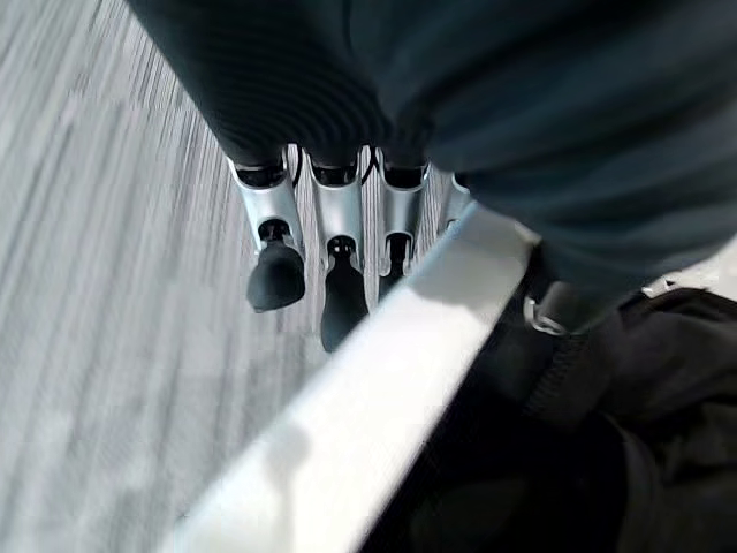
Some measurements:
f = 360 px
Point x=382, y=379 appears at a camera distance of 0.080 m.
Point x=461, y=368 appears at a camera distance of 0.086 m.
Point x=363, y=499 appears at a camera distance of 0.072 m.
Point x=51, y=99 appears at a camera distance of 0.621 m.
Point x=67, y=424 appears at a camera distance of 0.478 m.
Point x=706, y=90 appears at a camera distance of 0.038 m.
